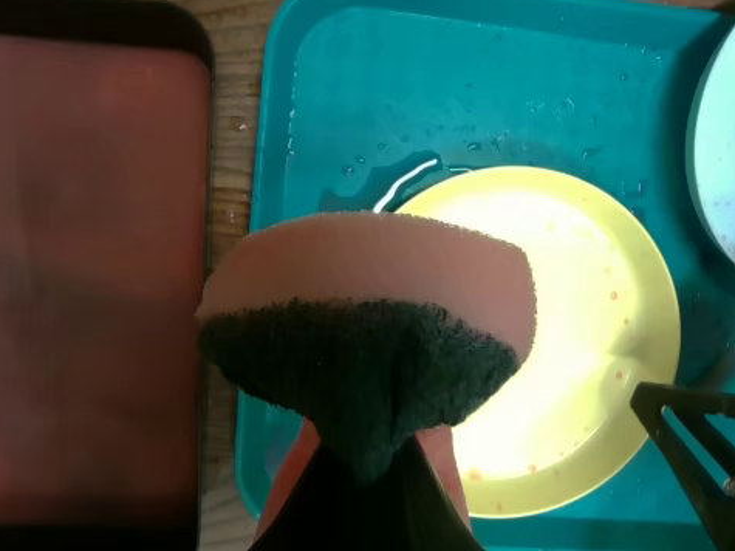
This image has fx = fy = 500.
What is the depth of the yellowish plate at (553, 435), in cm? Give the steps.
Real size ~ 18.8 cm
Edges: (517, 168), (592, 488)
Size in pixels = sqrt((592 - 517)**2 + (488 - 168)**2) = 329 px
Depth = focal length * real size / size in pixels = 500 * 18.8 / 329 = 28.6 cm
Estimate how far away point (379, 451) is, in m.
0.072
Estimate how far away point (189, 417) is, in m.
0.271
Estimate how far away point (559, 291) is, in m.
0.277
